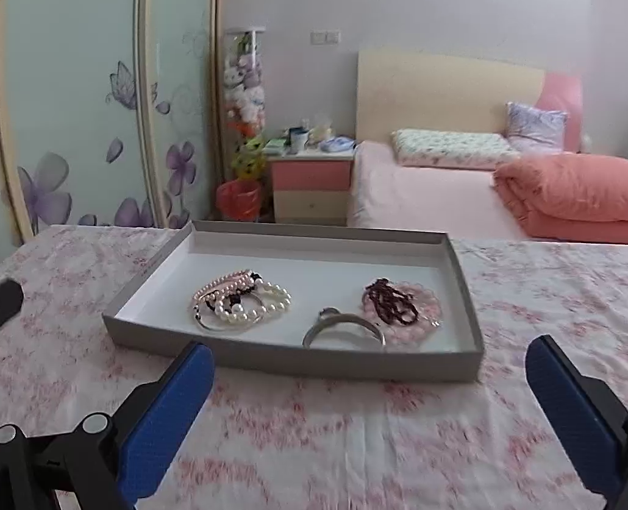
Could you estimate how far the pink floral cloth @ column 372, row 478 is from the camera, in cm? Leave out the unit.
Answer: 20.6
Depth of the pink nightstand @ column 311, row 189 from the viewer, in cm? Leave out the unit.
Answer: 205.9
What's the depth to the spot at column 311, row 127, in cm? Leave out the unit.
Answer: 224.8
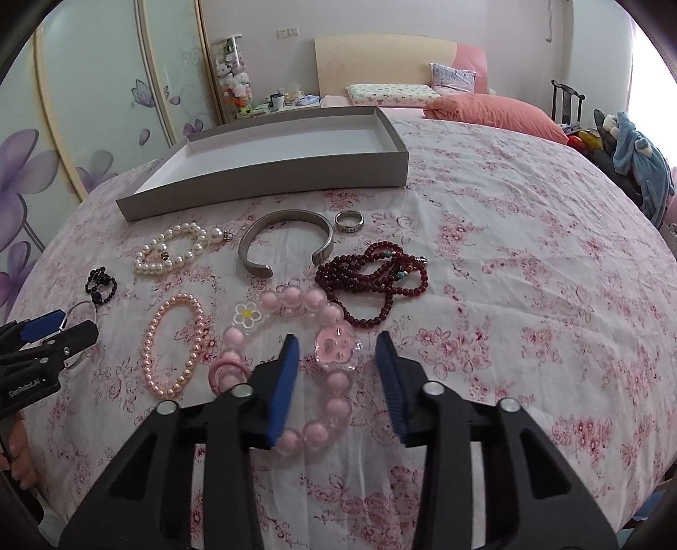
Could you estimate how far the spot at column 338, row 499 is from the camera, in cm? Leave out the unit.
Answer: 8.0
Depth of the spot at column 543, row 383 from the viewer, in cm? Leave out the unit.
Answer: 10.0
What's the depth to the floral bedspread @ column 528, row 270, in cm? Leave out the unit.
Answer: 15.0
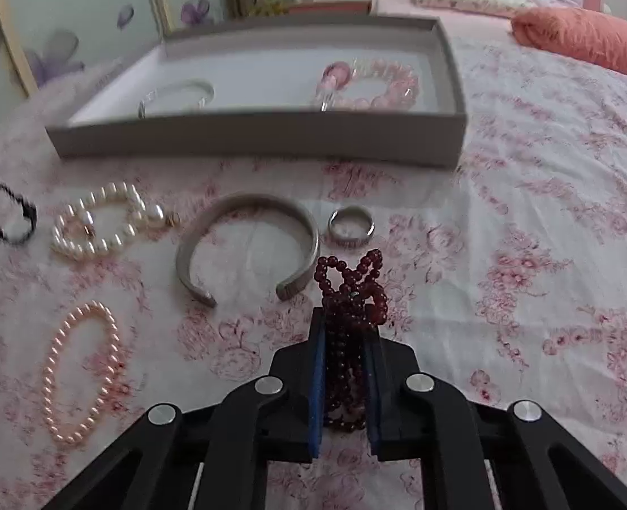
Could you estimate how far the spot at column 463, row 228 is from the camera, in cm? Leave out the unit.
Answer: 15.6
Depth of the spot at column 424, row 141 from the viewer, in cm? Leave out the unit.
Answer: 17.0
What's the depth to the spot at column 537, row 318, in cm? Leave out the unit.
Answer: 12.3
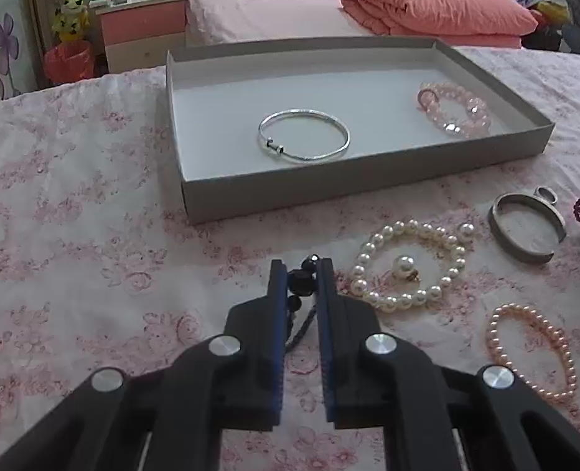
Could you estimate how far the grey tray @ column 366, row 186 is from the camera, in cm? Leave out the unit.
Answer: 25.4
Depth of the spot at column 67, row 234 from the viewer, in cm? Leave out the unit.
Answer: 21.9
What's the depth to the nightstand @ column 142, row 22, in cm? Leave out the unit.
Answer: 154.9
